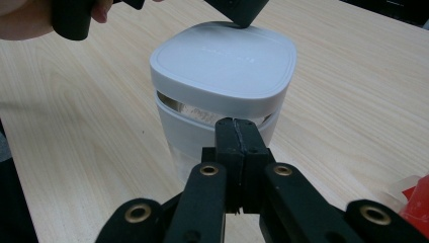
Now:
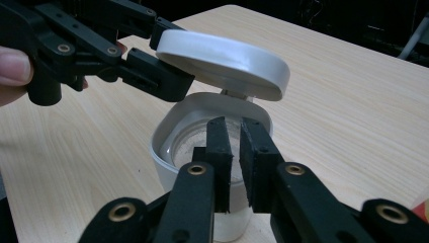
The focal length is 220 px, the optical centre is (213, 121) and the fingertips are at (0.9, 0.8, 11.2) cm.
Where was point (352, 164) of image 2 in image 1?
[364, 133]
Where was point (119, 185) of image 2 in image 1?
[123, 146]
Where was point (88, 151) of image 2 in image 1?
[91, 111]
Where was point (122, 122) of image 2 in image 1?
[125, 83]
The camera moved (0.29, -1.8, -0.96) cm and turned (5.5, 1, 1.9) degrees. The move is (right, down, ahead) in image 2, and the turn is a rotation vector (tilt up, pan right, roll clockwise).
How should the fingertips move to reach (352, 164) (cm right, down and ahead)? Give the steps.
Same point in image 1: (364, 133)
Lens distortion: small
With the camera's turn undone = (364, 133) rotated by (-5.5, -1, -1.9) degrees = (360, 149)
Parallax in y = 149 - 164 = -15 px
Pixels from centre = 149 - 121 = 28 px
Depth = (focal length · move down - pixels from centre · move ahead) / parallax = (220 · (-1.8) - 28 · (-0.96)) / (-15) = (-396 - (-26.88)) / (-15) = -369.12 / (-15) = 24.6 cm
Right of the camera ≈ 15.7 cm
Down from the camera ≈ 4.8 cm
Offset = (right, down, depth) - fingertips = (15.7, 4.8, 24.6) - (0.9, 0.8, 11.2) = (14.8, 4.0, 13.4) cm
Between the fingers? no
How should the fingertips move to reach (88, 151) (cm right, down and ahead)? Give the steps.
Same point in image 1: (91, 111)
Lens distortion: small
With the camera's turn undone = (91, 111) rotated by (-5.5, -1, -1.9) degrees = (86, 136)
Parallax in y = 136 - 151 = -15 px
Pixels from centre = 136 - 121 = 15 px
Depth = (focal length · move down - pixels from centre · move ahead) / parallax = (220 · (-1.8) - 15 · (-0.96)) / (-15) = (-396 - (-14.4)) / (-15) = -381.6 / (-15) = 25.4 cm
Right of the camera = (x - centre x) · depth / focal length = (88 - 213) · 25.4 / 220 = -14.4 cm
Down from the camera = (y - centre y) · depth / focal length = (151 - 121) · 25.4 / 220 = 3.5 cm
Offset = (right, down, depth) - fingertips = (-14.4, 3.5, 25.4) - (0.9, 0.8, 11.2) = (-15.3, 2.7, 14.2) cm
Between the fingers? no
